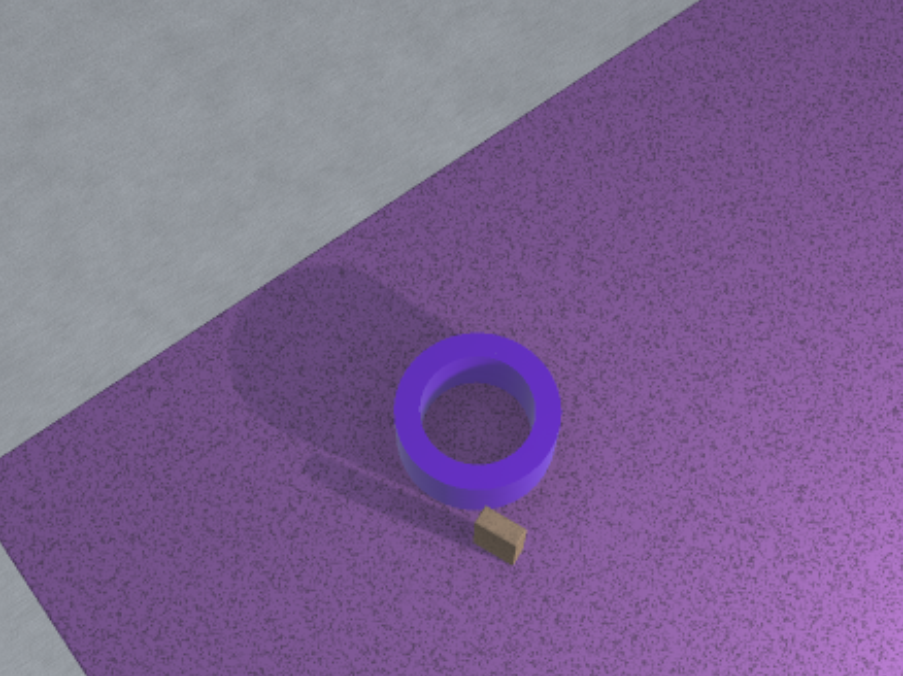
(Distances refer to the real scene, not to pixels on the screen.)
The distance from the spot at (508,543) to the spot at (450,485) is 2.1 inches.
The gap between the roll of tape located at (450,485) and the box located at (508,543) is 0.5 inches.
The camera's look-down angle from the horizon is 67 degrees.
